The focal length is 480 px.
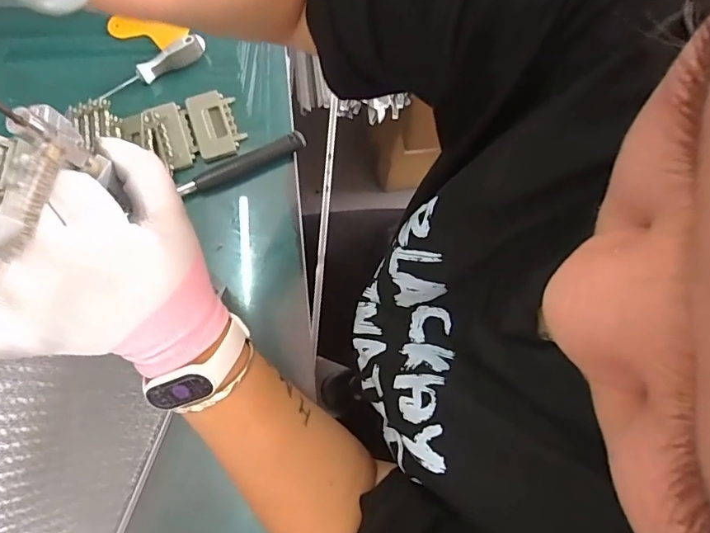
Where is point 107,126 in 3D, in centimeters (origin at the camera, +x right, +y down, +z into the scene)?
(-27.6, -15.6, 52.0)

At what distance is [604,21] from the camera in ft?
0.706

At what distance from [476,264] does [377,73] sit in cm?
14.1

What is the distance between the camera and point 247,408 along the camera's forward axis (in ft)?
1.004

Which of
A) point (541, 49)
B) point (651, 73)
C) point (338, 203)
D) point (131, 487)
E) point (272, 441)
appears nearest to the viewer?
point (651, 73)

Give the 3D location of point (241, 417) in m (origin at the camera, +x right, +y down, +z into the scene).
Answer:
(-0.074, 0.098, 0.306)

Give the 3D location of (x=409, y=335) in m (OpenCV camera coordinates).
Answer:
(0.040, 0.050, 0.348)

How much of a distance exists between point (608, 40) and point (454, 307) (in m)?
0.172

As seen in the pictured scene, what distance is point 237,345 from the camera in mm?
300

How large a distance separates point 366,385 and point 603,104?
0.787ft

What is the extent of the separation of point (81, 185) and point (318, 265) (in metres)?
0.449

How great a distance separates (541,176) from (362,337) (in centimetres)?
18.5

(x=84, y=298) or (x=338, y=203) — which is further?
(x=338, y=203)

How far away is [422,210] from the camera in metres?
0.319

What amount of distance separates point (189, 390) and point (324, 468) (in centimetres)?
11.3

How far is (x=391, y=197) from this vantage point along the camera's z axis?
52.22 inches

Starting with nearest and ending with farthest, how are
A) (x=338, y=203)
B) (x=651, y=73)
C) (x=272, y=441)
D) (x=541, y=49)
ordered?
(x=651, y=73) → (x=541, y=49) → (x=272, y=441) → (x=338, y=203)

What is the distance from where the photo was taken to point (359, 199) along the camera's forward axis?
131.3 cm

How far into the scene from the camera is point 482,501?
26.3 centimetres

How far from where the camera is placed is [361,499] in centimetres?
33.8

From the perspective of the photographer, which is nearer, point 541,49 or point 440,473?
point 541,49

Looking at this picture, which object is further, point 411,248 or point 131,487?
point 131,487

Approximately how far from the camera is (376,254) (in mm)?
636
